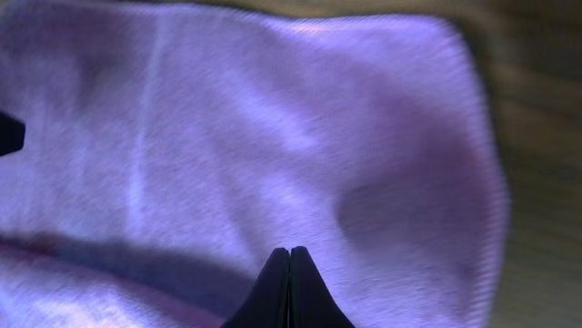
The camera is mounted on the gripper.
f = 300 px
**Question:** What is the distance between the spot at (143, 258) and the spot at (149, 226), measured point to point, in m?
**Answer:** It comes to 0.018 metres.

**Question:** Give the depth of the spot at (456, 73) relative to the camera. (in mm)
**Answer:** Its depth is about 121 millimetres.

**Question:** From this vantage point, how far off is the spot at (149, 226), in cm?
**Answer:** Somewhere near 15.9 centimetres.

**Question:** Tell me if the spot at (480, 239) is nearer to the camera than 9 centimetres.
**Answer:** no

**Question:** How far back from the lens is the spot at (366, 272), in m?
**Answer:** The depth is 0.131 metres.

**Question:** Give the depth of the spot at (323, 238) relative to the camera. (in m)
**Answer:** Roughly 0.135 metres.

